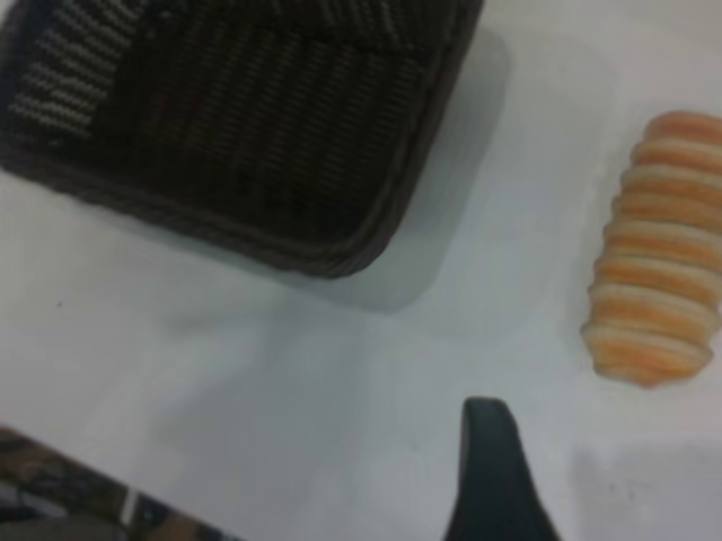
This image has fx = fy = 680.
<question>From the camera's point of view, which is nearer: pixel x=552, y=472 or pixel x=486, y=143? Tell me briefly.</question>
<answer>Looking at pixel x=552, y=472 and pixel x=486, y=143, what sits nearer the lens is pixel x=552, y=472.</answer>
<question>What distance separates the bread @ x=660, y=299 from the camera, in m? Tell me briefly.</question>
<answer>From the lens, the bread @ x=660, y=299 is about 0.343 meters away.</answer>
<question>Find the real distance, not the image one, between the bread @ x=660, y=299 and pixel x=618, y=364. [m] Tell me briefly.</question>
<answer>The distance separating the bread @ x=660, y=299 and pixel x=618, y=364 is roughly 0.039 meters.</answer>
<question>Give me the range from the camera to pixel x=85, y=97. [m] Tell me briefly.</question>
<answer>From where the picture was taken, pixel x=85, y=97 is about 0.488 meters away.</answer>
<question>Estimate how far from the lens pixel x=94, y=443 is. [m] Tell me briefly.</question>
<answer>Pixel x=94, y=443 appears at a camera distance of 0.472 meters.</answer>
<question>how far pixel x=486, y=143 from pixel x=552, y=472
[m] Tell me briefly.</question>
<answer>In the real scene, pixel x=486, y=143 and pixel x=552, y=472 are separated by 0.205 meters, point to point.</answer>
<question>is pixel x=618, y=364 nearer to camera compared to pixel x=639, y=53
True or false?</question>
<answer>True.</answer>
